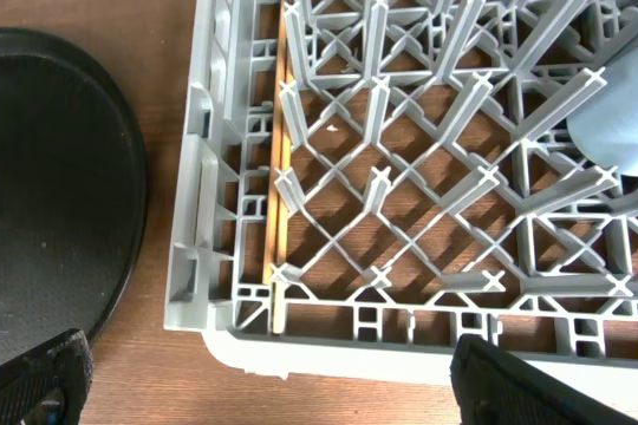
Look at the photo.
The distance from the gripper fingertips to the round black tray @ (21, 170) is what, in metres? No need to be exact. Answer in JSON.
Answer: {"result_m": 0.36}
